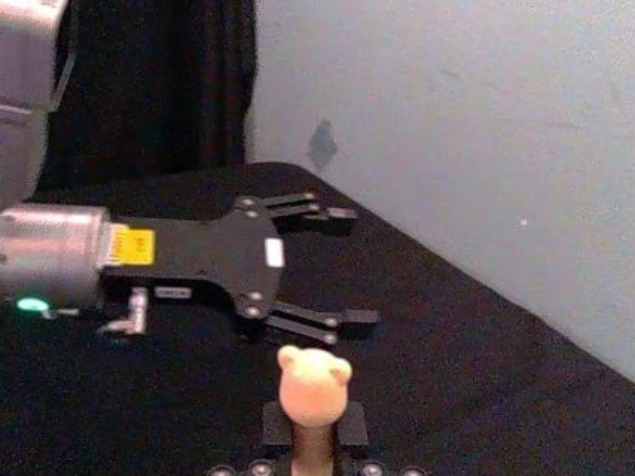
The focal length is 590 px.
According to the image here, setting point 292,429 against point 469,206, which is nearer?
point 292,429

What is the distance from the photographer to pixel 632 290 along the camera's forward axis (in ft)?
1.493

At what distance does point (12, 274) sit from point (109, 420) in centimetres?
14.0

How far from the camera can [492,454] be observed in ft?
1.258

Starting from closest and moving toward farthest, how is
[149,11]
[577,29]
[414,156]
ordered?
[577,29] < [414,156] < [149,11]

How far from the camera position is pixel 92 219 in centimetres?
30.4

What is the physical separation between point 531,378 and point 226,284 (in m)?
0.267

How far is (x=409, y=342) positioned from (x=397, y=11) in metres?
0.350

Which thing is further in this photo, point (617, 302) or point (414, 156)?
point (414, 156)

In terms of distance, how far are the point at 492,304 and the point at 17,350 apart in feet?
1.327

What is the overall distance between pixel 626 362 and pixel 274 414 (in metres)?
0.412

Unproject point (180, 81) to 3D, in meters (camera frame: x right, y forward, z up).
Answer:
(-0.216, 0.908, 0.247)

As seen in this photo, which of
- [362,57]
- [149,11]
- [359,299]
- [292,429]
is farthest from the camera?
[149,11]

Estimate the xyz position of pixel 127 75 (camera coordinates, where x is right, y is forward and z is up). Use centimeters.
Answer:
(-28.6, 86.2, 24.5)

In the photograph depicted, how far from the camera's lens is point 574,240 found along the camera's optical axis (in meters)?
0.489

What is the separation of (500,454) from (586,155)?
238 mm

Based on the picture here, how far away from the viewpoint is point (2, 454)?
13.60 inches

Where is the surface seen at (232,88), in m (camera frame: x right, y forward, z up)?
(-0.134, 0.915, 0.236)

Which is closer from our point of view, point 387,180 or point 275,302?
point 275,302

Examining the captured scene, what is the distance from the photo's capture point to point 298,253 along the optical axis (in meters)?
0.612

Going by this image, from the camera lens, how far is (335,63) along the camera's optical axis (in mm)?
730

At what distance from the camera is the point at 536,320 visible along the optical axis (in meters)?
0.523

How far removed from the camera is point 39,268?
29.0cm
